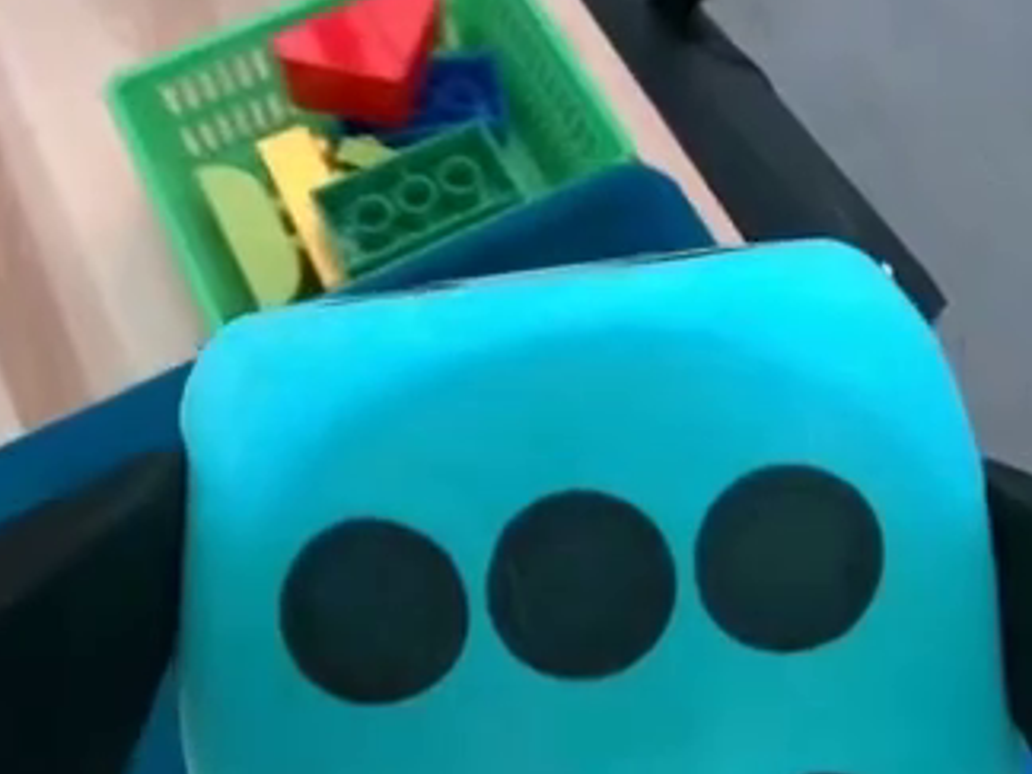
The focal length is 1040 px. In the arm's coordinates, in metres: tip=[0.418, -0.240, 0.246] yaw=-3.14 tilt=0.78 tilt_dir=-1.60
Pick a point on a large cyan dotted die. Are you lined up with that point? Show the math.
Large cyan dotted die: pixel (571, 571)
Going straight down, the gripper lands at: (577, 493)
Error right in the picture ~ -0.002 m
Error up in the picture ~ -0.011 m
Picture right, in the arm's axes = (cos(yaw), sin(yaw)) = (cos(-3.14), sin(-3.14)) = (-1.000, -0.002)
Picture up, in the arm's axes = (-sin(yaw), cos(yaw)) = (0.002, -1.000)
Move = error right * picture right + error up * picture up = -0.002 * (-1.000, -0.002) + (-0.011) * (0.002, -1.000) = (0.002, 0.011) m
New position = tip + move = (0.418, -0.240) + (0.002, 0.011) = (0.420, -0.229) m
Length of the move = sqrt(0.002**2 + 0.011**2) = 0.011 m
Lined up (within 0.02 m)? 0.011 < 0.02, so yes
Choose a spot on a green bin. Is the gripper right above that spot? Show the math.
Green bin: pixel (383, 119)
Going straight down, the gripper lands at: (577, 493)
Error right in the picture ~ -0.039 m
Error up in the picture ~ 0.192 m
Picture right, in the arm's axes = (cos(yaw), sin(yaw)) = (cos(-3.14), sin(-3.14)) = (-1.000, -0.002)
Picture up, in the arm's axes = (-sin(yaw), cos(yaw)) = (0.002, -1.000)
Move = error right * picture right + error up * picture up = -0.039 * (-1.000, -0.002) + 0.192 * (0.002, -1.000) = (0.039, -0.192) m
New position = tip + move = (0.418, -0.240) + (0.039, -0.192) = (0.457, -0.432) m
Length of the move = sqrt(0.039**2 + (-0.192)**2) = 0.196 m
Lined up (within 0.02 m)? 0.196 >= 0.02, so no
